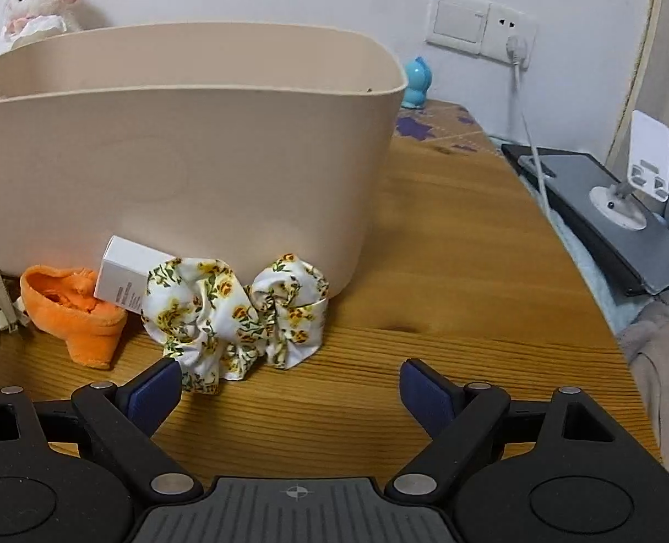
**Question:** Tell me the distance between the floral scrunchie @ 238,318 and the counter @ 453,302. Answer in centimeters. Say it as you would aloud.
**Answer:** Fourteen centimetres

**Question:** Kindly provide the distance between the orange plush slipper @ 76,310 and the small white box @ 125,280. Answer in centimeters. Say it as you would aloud.
**Answer:** Three centimetres

**Question:** Estimate the distance between the camera and the point at 383,403. Answer in centimeters. Say it as you would aloud.
**Answer:** Eighteen centimetres

**Question:** Please compare the floral scrunchie @ 238,318 and the point at 572,16 and say which is nearer to the camera.
**Answer:** The floral scrunchie @ 238,318

**Question:** depth check: the orange plush slipper @ 76,310 vs the counter @ 453,302, which is farther
**Answer:** The counter

**Question:** I'd like to know which is nearer the camera: the point at 471,311 or the small white box @ 125,280.
**Answer:** The small white box @ 125,280

